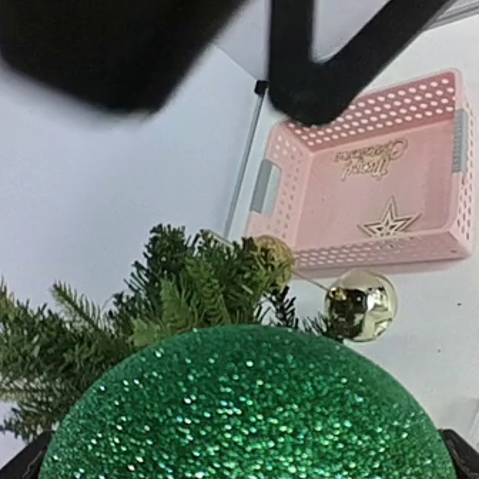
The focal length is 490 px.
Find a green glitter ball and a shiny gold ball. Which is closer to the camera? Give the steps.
Green glitter ball: pixel (234, 444), depth ≈ 6.0 cm
Shiny gold ball: pixel (361, 301), depth ≈ 34.8 cm
Comparison: 6.0 < 34.8
Closer to the camera: green glitter ball
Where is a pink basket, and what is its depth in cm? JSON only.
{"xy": [368, 190], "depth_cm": 62.9}
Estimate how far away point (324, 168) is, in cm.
70.7
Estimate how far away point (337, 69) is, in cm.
10.5
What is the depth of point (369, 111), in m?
0.617
